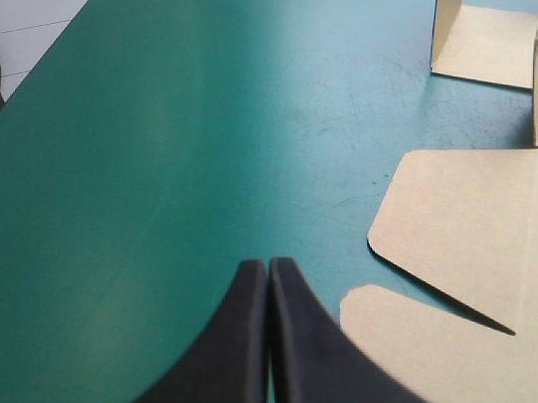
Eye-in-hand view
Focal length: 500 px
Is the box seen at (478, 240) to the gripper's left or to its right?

Right, that's it.

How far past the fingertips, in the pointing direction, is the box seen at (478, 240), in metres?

About 0.207 metres, forward only.

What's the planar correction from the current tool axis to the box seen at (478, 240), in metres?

Move 0.151 metres right and 0.102 metres down.

